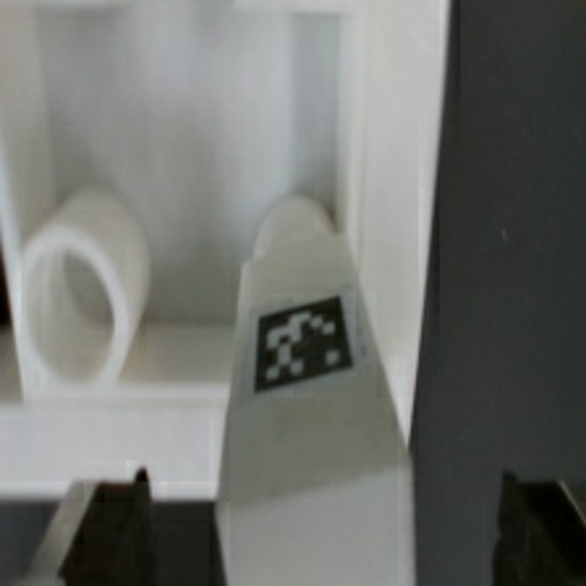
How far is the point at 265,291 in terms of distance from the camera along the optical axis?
10.7cm

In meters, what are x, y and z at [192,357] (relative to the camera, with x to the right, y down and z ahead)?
(-0.036, 0.013, 0.141)

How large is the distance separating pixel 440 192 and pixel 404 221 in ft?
0.12

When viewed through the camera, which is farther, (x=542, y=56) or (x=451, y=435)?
(x=451, y=435)

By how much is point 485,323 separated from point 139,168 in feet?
0.44

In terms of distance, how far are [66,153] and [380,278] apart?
4.13 inches

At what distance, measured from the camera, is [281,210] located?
0.14 metres

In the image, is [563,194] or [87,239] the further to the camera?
[563,194]

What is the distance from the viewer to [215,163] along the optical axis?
14.1 cm

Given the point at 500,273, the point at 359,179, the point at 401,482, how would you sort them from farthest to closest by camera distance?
the point at 500,273
the point at 359,179
the point at 401,482

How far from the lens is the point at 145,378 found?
132 millimetres

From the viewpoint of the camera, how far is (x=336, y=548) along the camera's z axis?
6.5cm

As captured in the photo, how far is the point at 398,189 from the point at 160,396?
8.0cm

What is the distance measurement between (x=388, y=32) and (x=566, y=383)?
4.85 inches

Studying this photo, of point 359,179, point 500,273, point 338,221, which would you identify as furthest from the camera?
point 500,273

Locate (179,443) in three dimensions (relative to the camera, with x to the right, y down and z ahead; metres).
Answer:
(-0.037, 0.027, 0.130)

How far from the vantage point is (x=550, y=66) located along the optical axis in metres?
0.14

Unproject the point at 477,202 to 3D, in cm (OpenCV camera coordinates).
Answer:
(6.6, -1.8, 15.2)

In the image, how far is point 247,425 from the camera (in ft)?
0.25

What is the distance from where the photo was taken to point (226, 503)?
0.216 ft

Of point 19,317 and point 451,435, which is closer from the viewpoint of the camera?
point 19,317

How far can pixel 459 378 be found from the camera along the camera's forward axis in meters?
0.17

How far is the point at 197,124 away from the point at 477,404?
127mm
